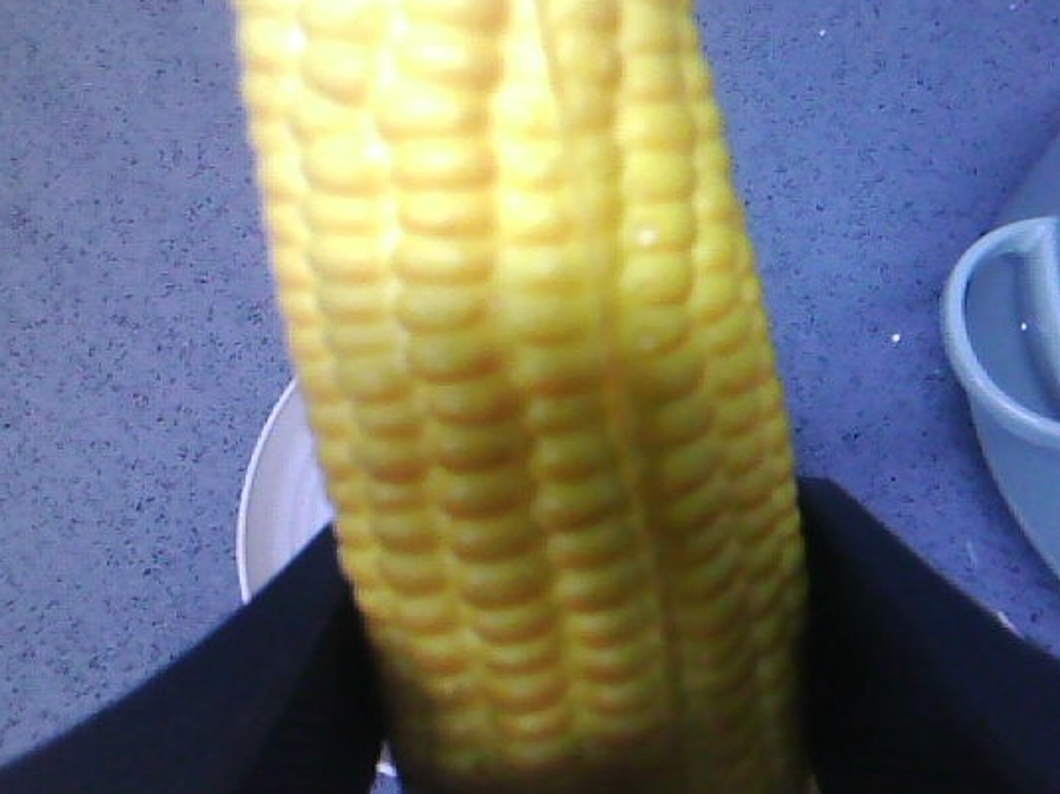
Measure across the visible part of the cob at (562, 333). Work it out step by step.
True size ≈ 4.2 cm
Edge pixels: (301, 387), (759, 294)
Apparent size = √((759 - 301)² + (387 - 294)²) = 467 px
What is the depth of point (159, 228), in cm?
46.7
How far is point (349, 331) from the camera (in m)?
0.08
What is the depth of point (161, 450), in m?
0.42
